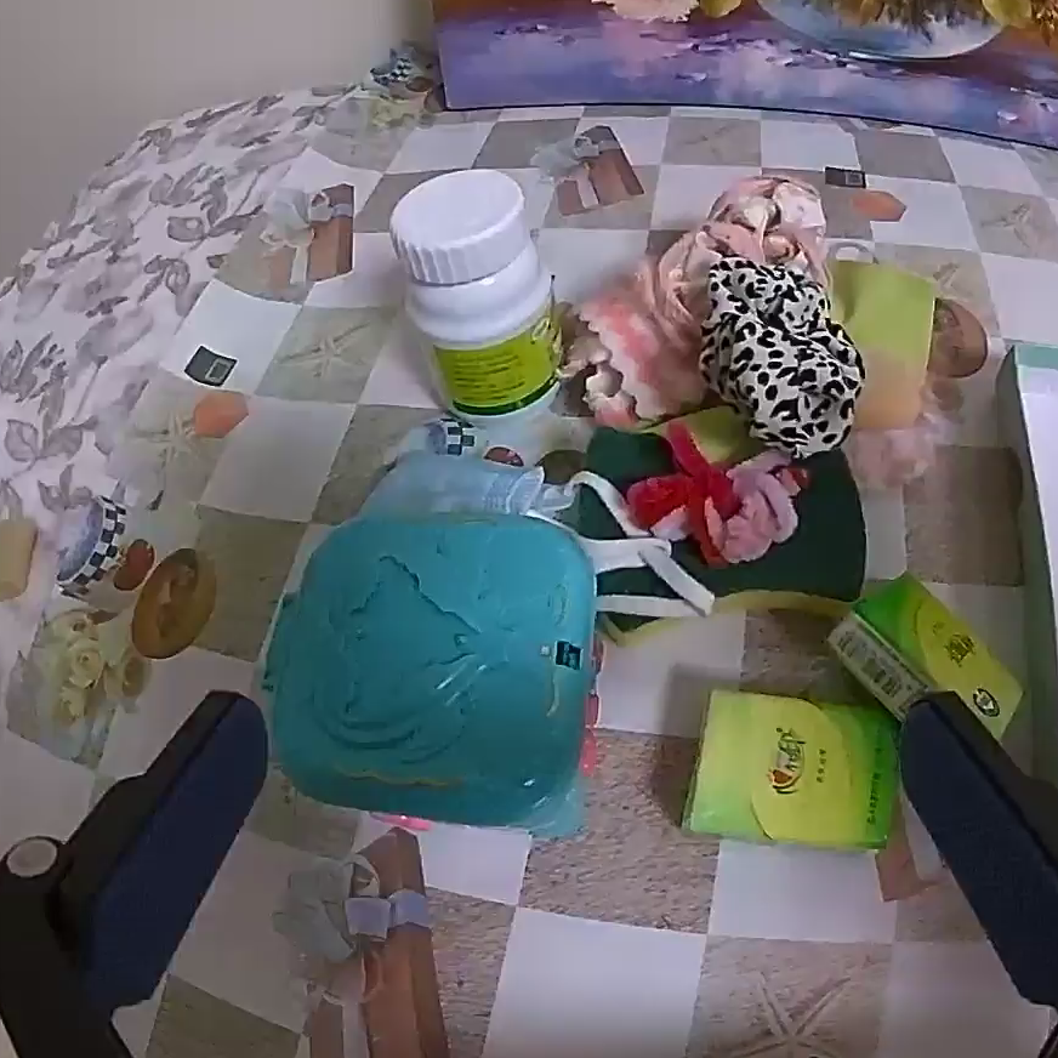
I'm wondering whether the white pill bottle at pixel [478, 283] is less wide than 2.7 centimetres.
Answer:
no
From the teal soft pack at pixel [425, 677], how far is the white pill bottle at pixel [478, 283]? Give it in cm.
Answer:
14.9 centimetres
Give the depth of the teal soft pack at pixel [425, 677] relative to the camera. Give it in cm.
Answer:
17.2 centimetres
